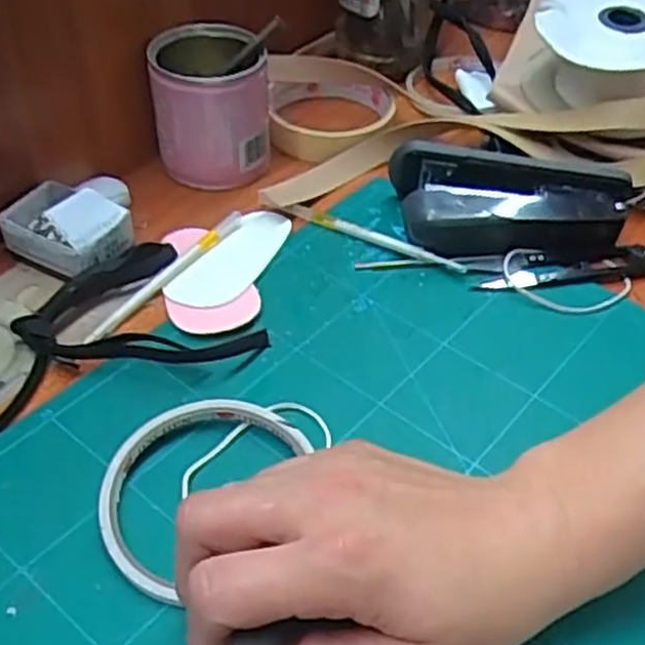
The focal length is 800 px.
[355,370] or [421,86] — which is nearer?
[355,370]

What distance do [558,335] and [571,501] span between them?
0.14 metres

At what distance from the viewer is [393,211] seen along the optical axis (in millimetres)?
459

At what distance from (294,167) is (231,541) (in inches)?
11.37

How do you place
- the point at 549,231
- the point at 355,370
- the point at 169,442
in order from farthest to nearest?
the point at 549,231, the point at 355,370, the point at 169,442

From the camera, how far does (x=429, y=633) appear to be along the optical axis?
23.9 cm

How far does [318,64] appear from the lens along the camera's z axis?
1.703 feet

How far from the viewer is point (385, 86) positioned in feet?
1.68

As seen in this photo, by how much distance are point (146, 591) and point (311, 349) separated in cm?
13.7

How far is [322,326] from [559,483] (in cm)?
15.5

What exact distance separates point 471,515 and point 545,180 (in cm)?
23.3

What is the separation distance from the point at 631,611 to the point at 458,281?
0.605 ft

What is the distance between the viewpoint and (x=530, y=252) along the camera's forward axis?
42.6 cm

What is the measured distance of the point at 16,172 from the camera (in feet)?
1.39

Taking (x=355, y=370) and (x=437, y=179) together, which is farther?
(x=437, y=179)

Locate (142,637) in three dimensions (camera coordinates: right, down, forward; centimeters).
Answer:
(-6.3, 11.0, 27.9)

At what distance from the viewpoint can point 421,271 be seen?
0.42 m

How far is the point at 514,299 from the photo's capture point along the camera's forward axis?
407mm

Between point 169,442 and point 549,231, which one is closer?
point 169,442

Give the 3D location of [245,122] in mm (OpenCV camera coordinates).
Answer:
(-44, -114, 459)

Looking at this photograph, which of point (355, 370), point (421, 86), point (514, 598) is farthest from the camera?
point (421, 86)

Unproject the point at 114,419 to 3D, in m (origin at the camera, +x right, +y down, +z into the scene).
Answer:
(-0.090, 0.042, 0.349)

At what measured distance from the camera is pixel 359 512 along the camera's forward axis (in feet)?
0.82
